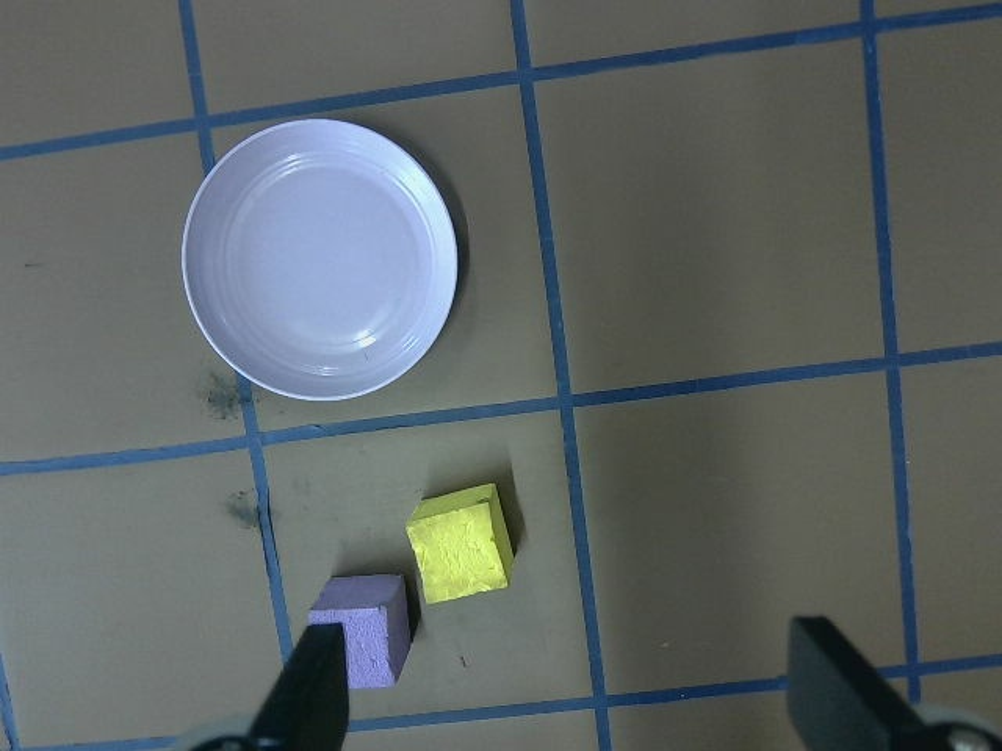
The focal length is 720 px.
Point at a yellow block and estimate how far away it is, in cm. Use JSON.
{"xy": [461, 546], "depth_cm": 50.0}
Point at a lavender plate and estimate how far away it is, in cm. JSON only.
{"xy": [320, 260], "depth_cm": 53.8}
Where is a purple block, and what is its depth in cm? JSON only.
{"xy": [365, 629], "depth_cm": 50.2}
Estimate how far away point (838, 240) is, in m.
0.525
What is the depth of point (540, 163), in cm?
52.9
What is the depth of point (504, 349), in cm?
54.3
